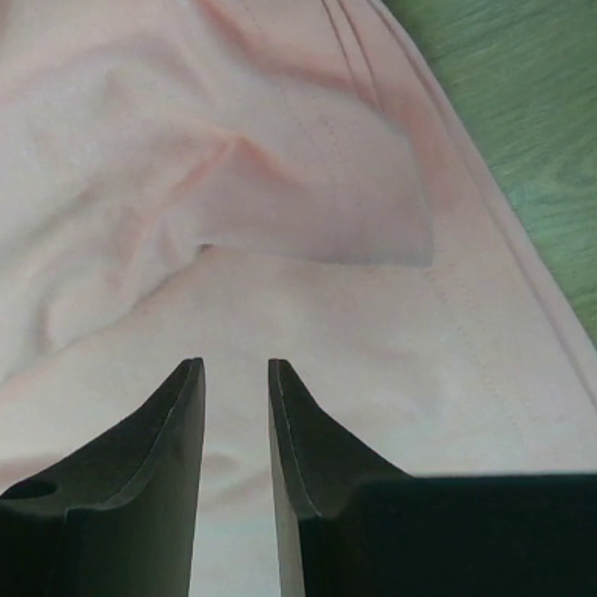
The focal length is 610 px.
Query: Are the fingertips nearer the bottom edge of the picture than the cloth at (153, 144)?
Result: Yes.
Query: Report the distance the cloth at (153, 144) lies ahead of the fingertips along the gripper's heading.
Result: 75 mm.
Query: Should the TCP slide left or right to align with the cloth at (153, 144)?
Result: Left.
